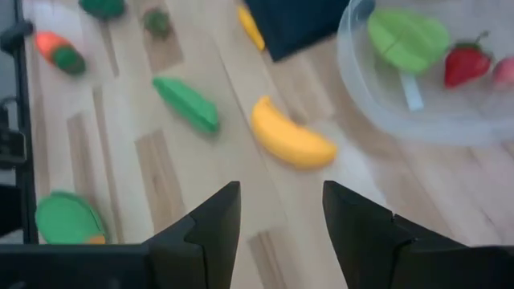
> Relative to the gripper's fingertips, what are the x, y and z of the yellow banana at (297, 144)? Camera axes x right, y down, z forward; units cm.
(2.5, -2.0, 12.8)
